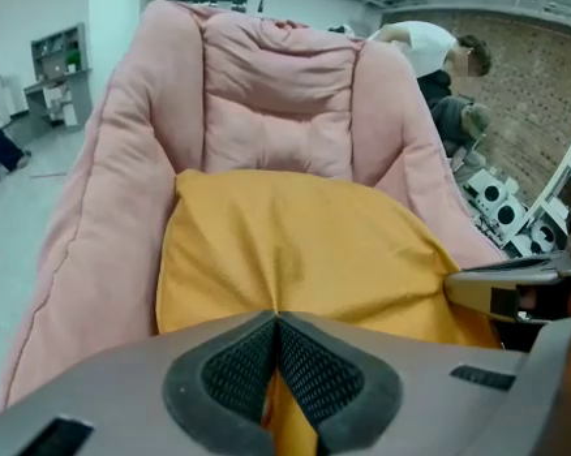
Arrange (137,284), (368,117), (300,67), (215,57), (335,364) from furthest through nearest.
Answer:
(368,117) → (300,67) → (215,57) → (137,284) → (335,364)

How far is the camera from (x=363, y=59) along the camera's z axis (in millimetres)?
380

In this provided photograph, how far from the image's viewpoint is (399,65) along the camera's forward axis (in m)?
0.353

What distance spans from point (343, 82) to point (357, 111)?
3.06 inches

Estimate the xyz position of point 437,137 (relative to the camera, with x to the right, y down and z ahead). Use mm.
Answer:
(328, -188, 341)

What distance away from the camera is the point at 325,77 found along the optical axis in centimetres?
37.0

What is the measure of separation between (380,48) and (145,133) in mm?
567

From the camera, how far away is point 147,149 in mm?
222

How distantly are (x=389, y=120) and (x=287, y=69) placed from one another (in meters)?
0.244

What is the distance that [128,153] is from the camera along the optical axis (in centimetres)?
19.6

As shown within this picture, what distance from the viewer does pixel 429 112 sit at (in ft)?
1.158

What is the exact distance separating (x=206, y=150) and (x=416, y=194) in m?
0.404

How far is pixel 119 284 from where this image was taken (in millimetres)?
143

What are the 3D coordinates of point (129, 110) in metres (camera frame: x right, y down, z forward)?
(-0.215, -0.162, 0.200)

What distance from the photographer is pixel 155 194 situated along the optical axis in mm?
217

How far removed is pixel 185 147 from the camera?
30.2cm

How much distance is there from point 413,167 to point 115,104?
1.685 ft

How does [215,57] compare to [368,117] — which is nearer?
[215,57]

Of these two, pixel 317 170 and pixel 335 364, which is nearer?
pixel 335 364

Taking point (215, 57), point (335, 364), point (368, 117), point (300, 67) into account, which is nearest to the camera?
point (335, 364)

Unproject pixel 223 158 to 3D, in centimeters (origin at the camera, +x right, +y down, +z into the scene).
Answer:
(-12.1, -13.6, 35.9)

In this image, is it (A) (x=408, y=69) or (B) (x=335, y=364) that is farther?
(A) (x=408, y=69)

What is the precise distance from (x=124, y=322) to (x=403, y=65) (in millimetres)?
681
